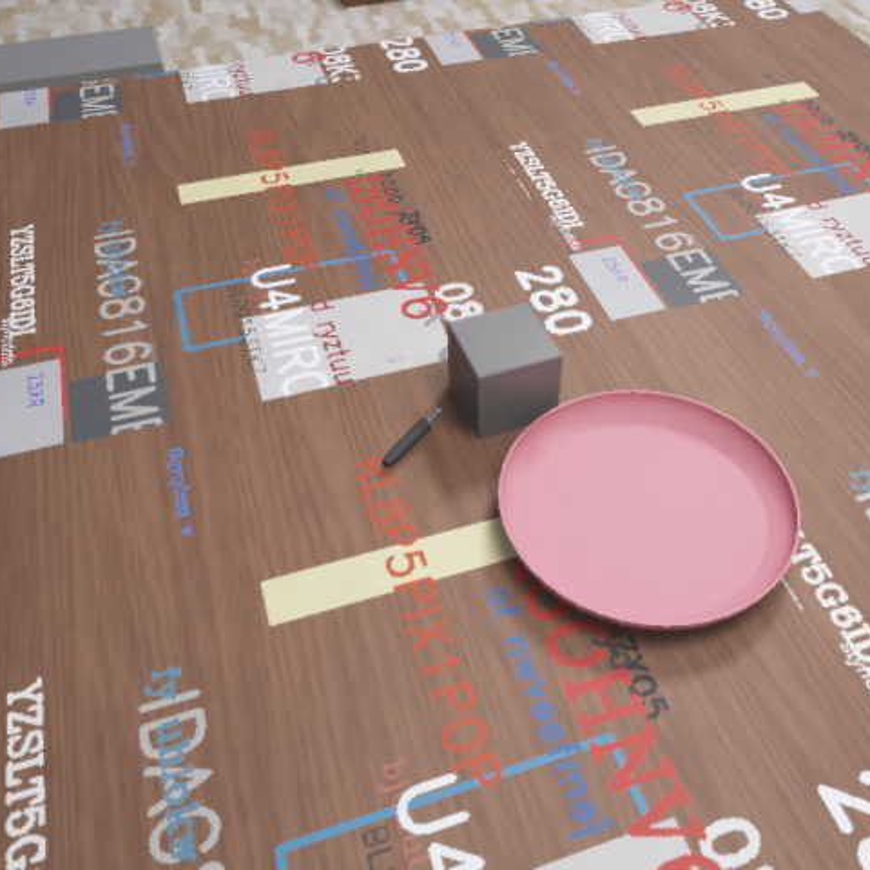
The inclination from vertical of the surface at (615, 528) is 90°.
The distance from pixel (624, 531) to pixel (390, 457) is 125 mm.
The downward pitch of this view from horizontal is 47°.
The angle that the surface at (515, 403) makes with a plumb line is 0°.
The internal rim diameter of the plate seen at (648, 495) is 143 mm.
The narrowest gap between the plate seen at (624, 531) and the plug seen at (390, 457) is 51 mm.
